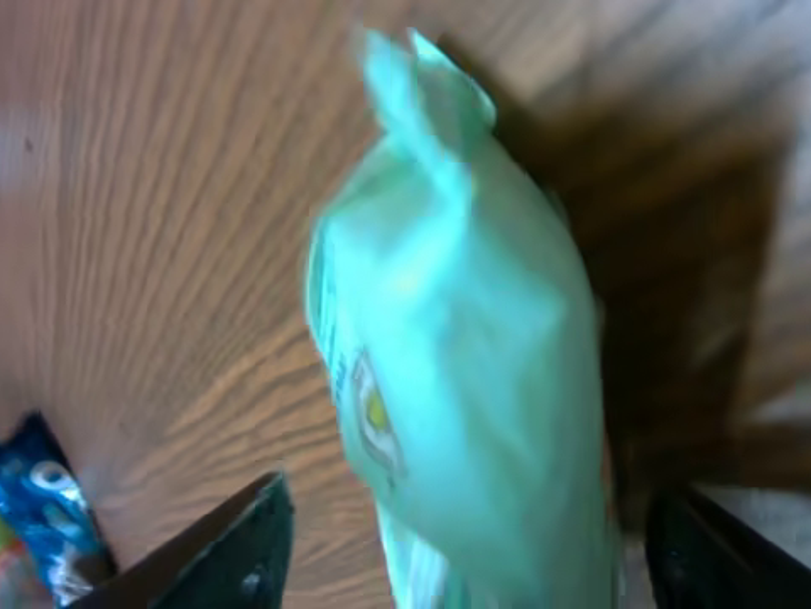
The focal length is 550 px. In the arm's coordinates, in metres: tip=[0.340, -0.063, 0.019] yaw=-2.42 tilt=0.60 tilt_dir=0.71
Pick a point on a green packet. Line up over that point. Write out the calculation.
Green packet: at (450, 303)
Where the gripper would land: (465, 503)
Offset right in the image: about 0.003 m
Offset up in the image: about 0.041 m
Image right, in the arm's axes = (cos(yaw), sin(yaw)) = (cos(-2.42), sin(-2.42)) = (-0.751, -0.661)
Image up, in the arm's axes = (-sin(yaw), cos(yaw)) = (0.661, -0.751)
Move = offset right * image right + offset up * image up = 0.003 * (-0.751, -0.661) + 0.041 * (0.661, -0.751) = (0.025, -0.033) m
Target = tip + move = (0.340, -0.063) + (0.025, -0.033) = (0.365, -0.096) m
Distance to move = sqrt(0.025^2 + (-0.033)^2) = 0.041 m
Lined up to begin with (within 0.02 m)? 0.041 >= 0.02, so no
